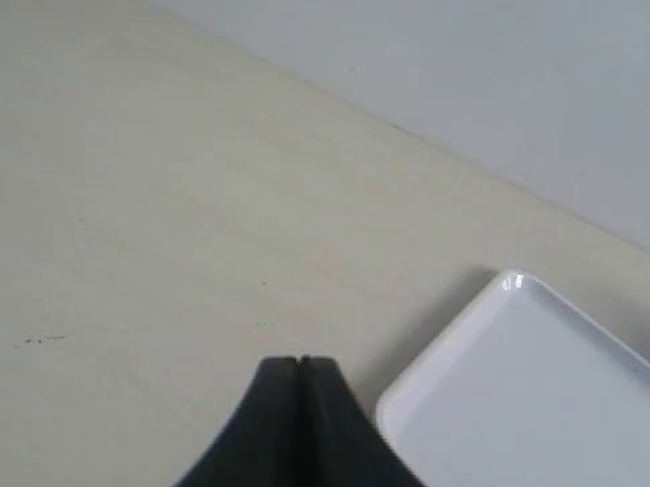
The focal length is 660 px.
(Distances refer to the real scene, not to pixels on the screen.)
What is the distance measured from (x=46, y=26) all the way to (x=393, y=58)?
317 millimetres

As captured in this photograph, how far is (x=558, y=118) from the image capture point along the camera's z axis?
0.65 meters

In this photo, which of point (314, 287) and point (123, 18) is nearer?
point (314, 287)

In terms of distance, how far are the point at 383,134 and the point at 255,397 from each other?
1.906ft

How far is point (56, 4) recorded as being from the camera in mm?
571

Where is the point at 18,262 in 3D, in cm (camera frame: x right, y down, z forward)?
(-16.1, 1.0, 34.1)

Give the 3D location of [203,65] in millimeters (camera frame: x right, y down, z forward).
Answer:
(-113, -165, 605)

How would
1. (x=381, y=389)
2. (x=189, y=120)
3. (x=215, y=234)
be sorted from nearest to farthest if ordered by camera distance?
(x=381, y=389) → (x=215, y=234) → (x=189, y=120)

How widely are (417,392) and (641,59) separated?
0.40 meters

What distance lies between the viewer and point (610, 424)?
1.502ft

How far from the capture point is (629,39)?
1.962ft

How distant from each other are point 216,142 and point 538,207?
0.35 metres

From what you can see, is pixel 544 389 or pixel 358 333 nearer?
pixel 358 333

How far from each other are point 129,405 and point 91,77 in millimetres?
300

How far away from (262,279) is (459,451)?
0.15 m

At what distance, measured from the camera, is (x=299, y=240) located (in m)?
0.46

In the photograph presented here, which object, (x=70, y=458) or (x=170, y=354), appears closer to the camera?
(x=70, y=458)

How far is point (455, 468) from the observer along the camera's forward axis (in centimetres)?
36.7

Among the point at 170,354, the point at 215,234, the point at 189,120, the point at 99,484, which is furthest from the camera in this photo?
the point at 189,120

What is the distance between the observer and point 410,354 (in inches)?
16.69

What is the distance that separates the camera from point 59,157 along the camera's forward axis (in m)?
0.42

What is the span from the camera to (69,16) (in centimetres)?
56.3

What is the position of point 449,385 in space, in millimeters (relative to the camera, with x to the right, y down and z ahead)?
(77, 88, 414)
